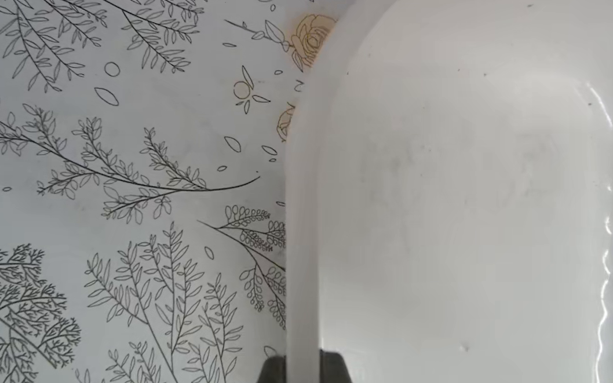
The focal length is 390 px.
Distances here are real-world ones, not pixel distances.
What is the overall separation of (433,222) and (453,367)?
5.3cm

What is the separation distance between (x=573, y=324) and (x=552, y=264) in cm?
2.5

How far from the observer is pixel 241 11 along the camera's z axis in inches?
6.59

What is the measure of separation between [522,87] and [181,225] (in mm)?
144

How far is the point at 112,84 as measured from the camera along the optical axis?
15.5cm

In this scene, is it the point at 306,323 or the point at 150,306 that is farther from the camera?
the point at 150,306

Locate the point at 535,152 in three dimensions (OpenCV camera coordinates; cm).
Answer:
(9.1, -1.5, 15.7)

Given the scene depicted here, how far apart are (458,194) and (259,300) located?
8.8 cm

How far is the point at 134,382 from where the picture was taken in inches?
6.05

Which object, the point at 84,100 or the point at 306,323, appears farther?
the point at 84,100

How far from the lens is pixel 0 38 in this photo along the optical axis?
0.482 feet

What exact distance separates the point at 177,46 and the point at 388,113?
9.3cm

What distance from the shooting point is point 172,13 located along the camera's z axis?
161 mm

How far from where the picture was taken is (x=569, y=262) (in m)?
0.165

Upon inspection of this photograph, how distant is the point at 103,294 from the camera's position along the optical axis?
0.152m

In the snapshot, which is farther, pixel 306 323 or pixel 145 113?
pixel 145 113

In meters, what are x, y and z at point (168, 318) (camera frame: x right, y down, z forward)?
(-0.054, 0.046, 0.157)

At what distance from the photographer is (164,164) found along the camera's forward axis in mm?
159

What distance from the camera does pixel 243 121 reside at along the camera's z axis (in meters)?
0.166

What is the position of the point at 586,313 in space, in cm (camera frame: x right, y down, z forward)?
(11.4, 4.6, 16.8)

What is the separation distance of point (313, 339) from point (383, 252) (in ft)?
0.241
